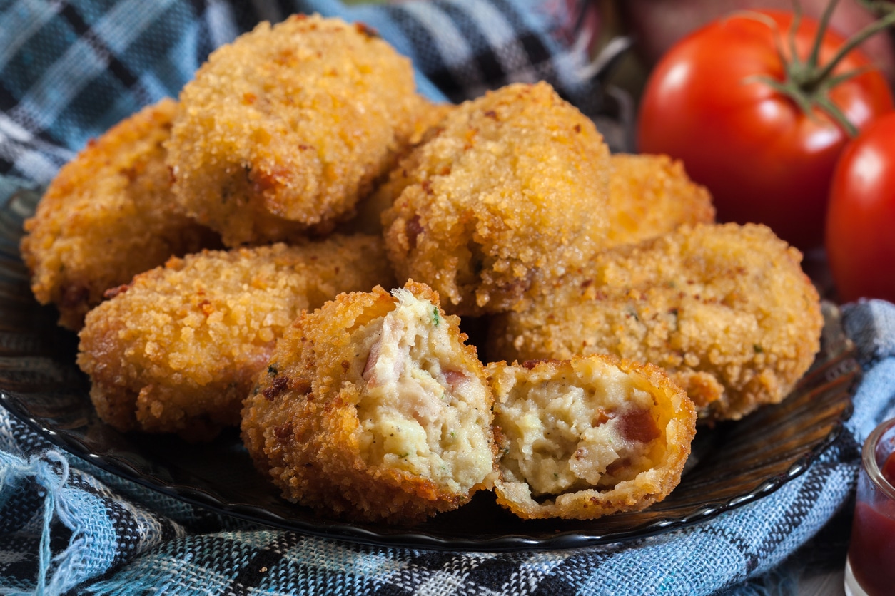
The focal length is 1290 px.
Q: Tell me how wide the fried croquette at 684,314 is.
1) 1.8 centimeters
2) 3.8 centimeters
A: 2
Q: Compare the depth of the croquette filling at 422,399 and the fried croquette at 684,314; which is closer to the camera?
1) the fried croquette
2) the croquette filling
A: 2
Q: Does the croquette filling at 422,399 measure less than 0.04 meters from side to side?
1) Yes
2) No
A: 1
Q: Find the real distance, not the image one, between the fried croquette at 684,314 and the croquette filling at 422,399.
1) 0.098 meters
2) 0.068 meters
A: 2
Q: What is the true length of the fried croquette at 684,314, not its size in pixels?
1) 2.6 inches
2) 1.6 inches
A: 1
